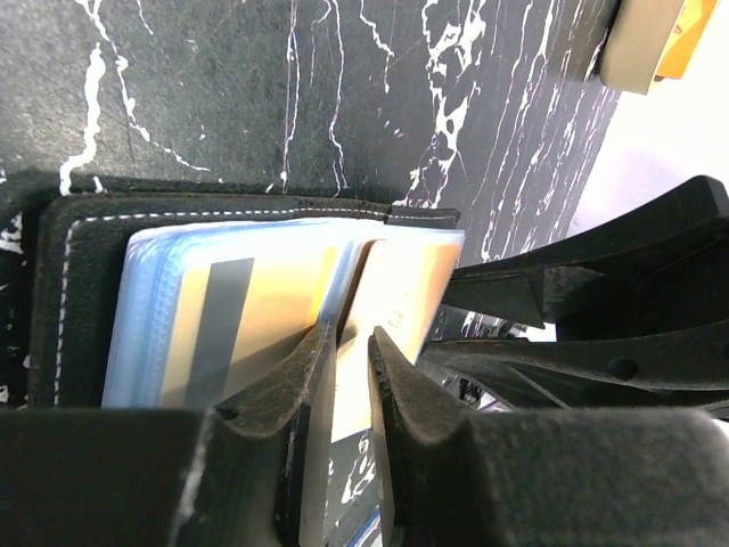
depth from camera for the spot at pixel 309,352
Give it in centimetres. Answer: The depth is 12 cm.
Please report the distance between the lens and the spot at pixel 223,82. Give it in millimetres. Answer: Depth: 89 mm.
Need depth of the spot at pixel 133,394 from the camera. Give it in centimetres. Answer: Approximately 9 cm.
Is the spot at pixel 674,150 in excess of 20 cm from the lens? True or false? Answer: True
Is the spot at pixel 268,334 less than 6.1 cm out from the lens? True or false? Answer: False
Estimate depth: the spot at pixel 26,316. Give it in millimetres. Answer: Approximately 76 mm.
